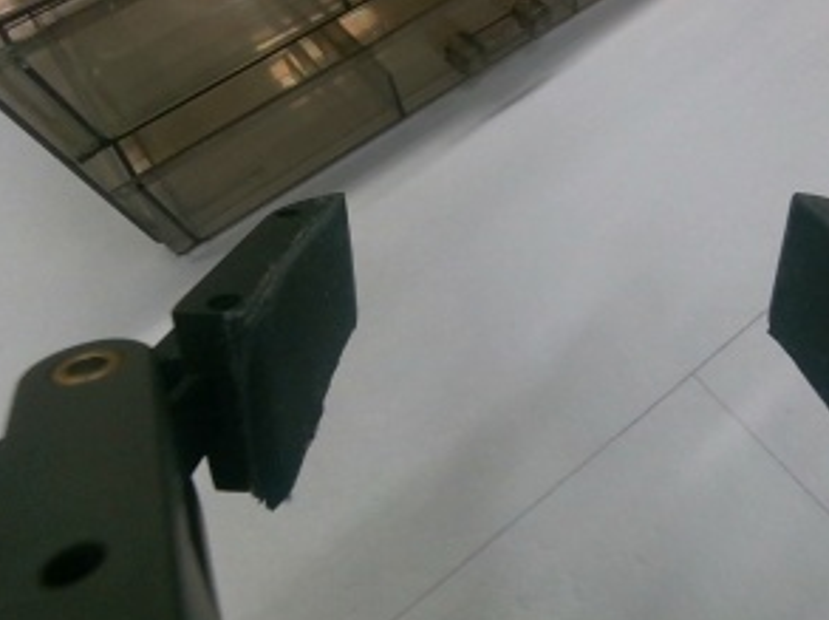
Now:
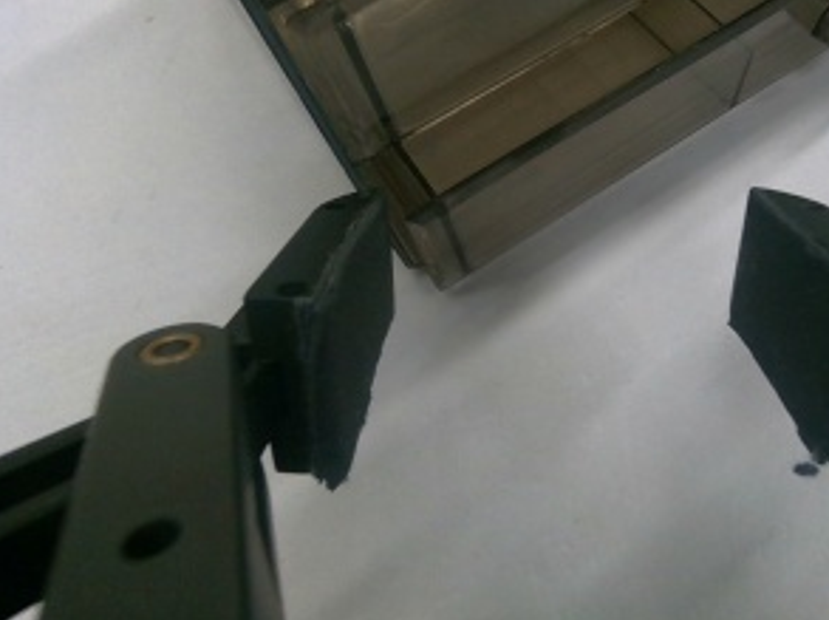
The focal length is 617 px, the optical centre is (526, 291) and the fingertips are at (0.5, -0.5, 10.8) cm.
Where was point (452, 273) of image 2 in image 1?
[181, 240]
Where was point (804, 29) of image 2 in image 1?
[439, 57]
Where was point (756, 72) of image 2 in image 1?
[413, 89]
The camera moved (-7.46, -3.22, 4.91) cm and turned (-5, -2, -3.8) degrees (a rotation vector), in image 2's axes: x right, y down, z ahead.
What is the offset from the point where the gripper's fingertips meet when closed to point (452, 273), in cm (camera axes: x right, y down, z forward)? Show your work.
In image 1: (181, 240)
Lens distortion: small
Corrected for the turn = (181, 240) rotated by (5, 2, 3.8) degrees = (210, 165)
Shift in x = 210 - 452 = -242 px
Pixels from centre = 210 - 526 = -316 px
Depth = (focal length * move right - pixels from centre * move ahead) / shift = (617 * (-7.46) - (-316) * 4.91) / (-242) = (-4602.82 - (-1551.56)) / (-242) = -3051.26 / (-242) = 12.6 cm
Right of the camera = (x - centre x) * depth / focal length = (452 - 526) * 12.6 / 617 = -1.5 cm
Down from the camera = (y - centre y) * depth / focal length = (273 - 291) * 12.6 / 617 = -0.4 cm
Offset = (right, down, depth) - fingertips = (-1.5, -0.4, 12.6) - (0.5, -0.5, 10.8) = (-2.0, 0.1, 1.8) cm
Would the fingertips close on that exact spot? no
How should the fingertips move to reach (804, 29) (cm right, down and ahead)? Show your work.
In image 1: (439, 57)
Lens distortion: small
Corrected for the turn = (439, 57) rotated by (5, 2, 3.8) degrees = (476, -11)
Shift in x = 476 - 804 = -328 px
Pixels from centre = 476 - 526 = -50 px
Depth = (focal length * move right - pixels from centre * move ahead) / shift = (617 * (-7.46) - (-50) * 4.91) / (-328) = (-4602.82 - (-245.5)) / (-328) = -4357.32 / (-328) = 13.3 cm
Right of the camera = (x - centre x) * depth / focal length = (804 - 526) * 13.3 / 617 = 6.0 cm
Down from the camera = (y - centre y) * depth / focal length = (29 - 291) * 13.3 / 617 = -5.6 cm
Offset = (right, down, depth) - fingertips = (6.0, -5.6, 13.3) - (0.5, -0.5, 10.8) = (5.5, -5.1, 2.5) cm
Would the fingertips close on that exact spot? no
